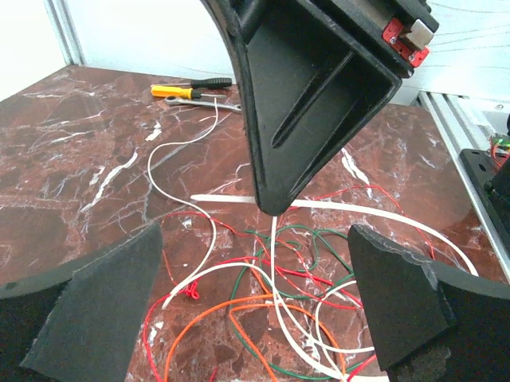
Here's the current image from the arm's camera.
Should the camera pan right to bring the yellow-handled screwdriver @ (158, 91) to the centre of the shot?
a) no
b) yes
a
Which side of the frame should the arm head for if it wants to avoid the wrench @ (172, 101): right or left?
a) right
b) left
a
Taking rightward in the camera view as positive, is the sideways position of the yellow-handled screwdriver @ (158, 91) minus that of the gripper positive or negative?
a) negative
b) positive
a
